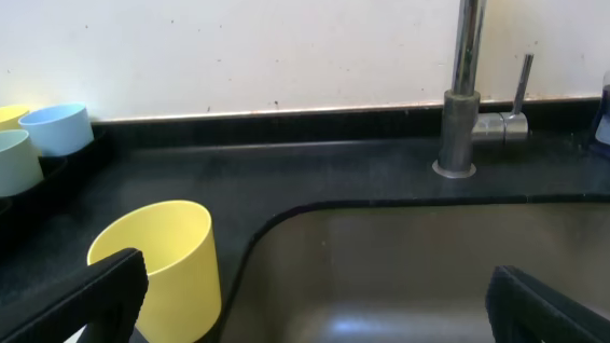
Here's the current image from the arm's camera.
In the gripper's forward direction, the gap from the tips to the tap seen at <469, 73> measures 29.5 cm.
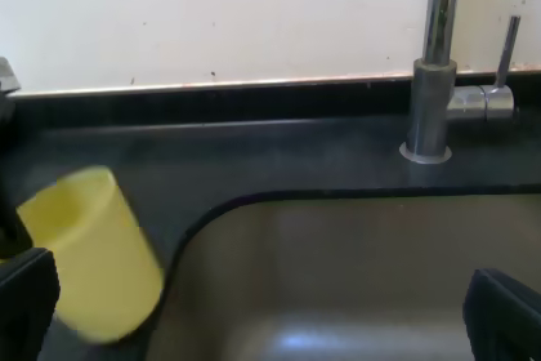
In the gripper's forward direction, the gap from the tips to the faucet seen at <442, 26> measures 29.7 cm.
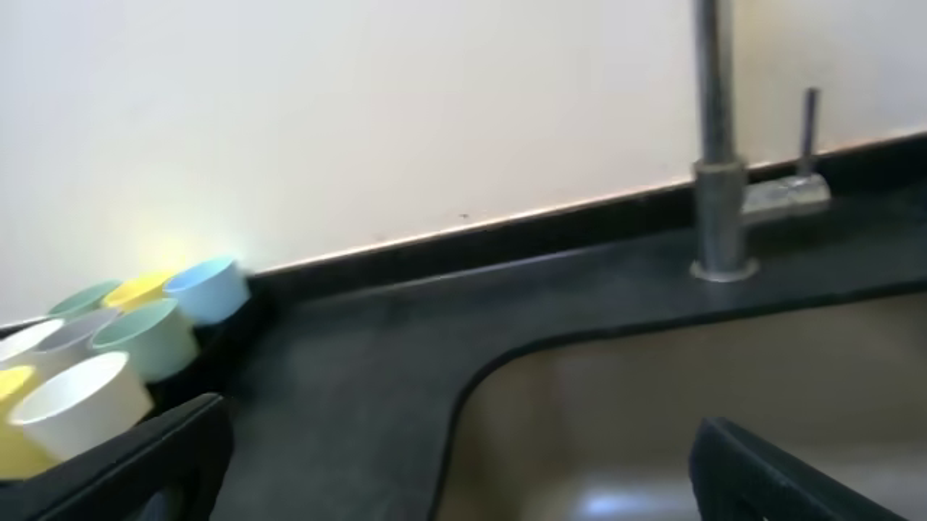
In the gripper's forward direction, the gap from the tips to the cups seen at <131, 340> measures 25.2 cm.
